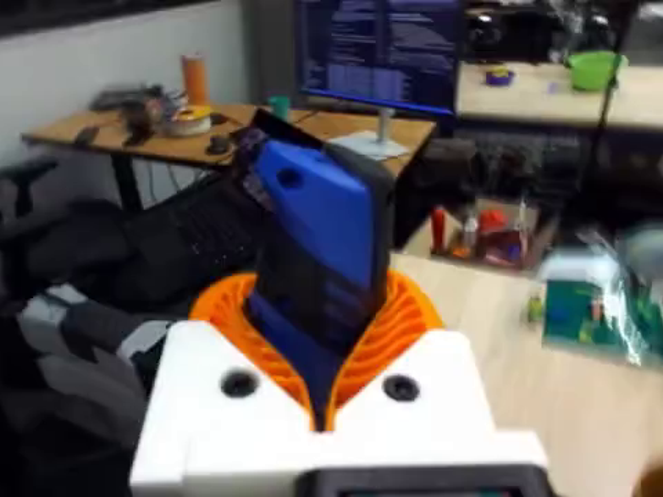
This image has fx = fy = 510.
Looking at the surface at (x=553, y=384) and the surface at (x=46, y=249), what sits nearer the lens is the surface at (x=553, y=384).
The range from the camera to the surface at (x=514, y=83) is 2.29 m.
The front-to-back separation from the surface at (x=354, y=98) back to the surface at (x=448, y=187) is 1.02 m.
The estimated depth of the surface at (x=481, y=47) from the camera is 2.56 m.
